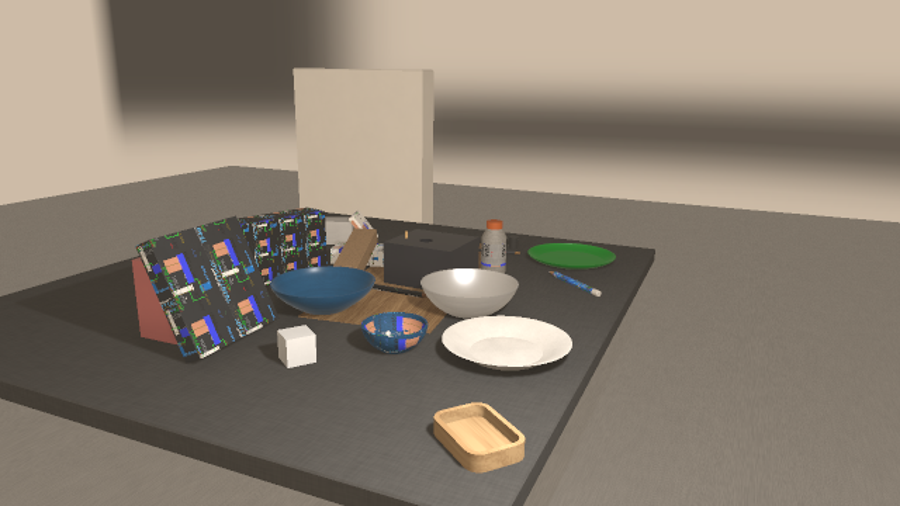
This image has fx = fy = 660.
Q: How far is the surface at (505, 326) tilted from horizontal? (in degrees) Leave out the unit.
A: 27
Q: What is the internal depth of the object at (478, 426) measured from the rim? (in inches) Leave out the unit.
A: 0.5
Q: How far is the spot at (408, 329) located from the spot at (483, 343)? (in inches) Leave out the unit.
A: 4.2
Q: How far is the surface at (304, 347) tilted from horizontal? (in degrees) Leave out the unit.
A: 90
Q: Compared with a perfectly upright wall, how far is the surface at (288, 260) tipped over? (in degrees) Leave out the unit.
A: 0
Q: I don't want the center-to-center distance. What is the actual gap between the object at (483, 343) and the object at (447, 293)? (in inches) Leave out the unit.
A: 0.6
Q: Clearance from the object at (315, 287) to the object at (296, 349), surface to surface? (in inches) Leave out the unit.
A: 3.4
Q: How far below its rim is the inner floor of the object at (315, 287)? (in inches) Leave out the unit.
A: 1.7
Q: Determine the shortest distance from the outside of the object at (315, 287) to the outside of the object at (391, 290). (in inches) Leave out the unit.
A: 1.8
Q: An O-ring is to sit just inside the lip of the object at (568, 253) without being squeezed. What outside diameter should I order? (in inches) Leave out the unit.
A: 6.7
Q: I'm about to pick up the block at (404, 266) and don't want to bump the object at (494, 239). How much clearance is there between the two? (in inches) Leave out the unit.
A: 0.9
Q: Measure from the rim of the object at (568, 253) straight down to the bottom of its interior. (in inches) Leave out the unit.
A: 0.5
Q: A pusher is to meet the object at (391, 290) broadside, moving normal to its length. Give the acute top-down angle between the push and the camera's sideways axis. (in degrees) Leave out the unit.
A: 64
